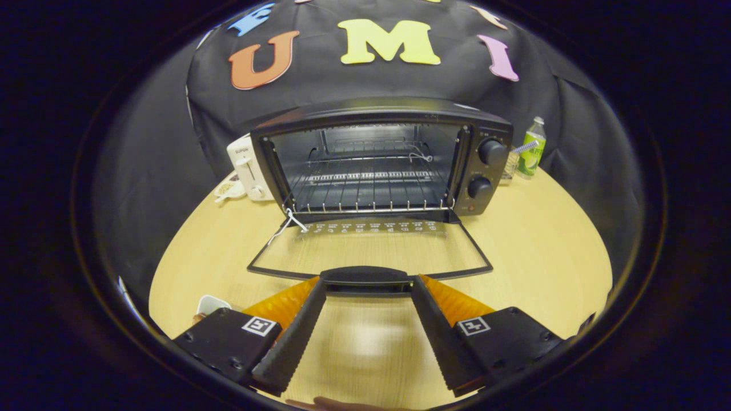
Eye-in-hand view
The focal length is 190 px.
The white toaster seen at <249, 166> appears at a camera distance of twenty-nine centimetres.
Along the camera's viewing axis, the oven door seen at <370, 251> is twenty-five centimetres out.
As the crow flies, the oven door seen at <370, 251> to point <297, 318> is seventeen centimetres.
The nearer to the camera, of point <297, 318> and point <384, 346>, is point <297, 318>.
The camera sees point <422, 273> at a depth of twenty-one centimetres.
Point <273, 268> is at a depth of twenty-three centimetres.
The distance from the camera to point <393, 144> is forty centimetres.
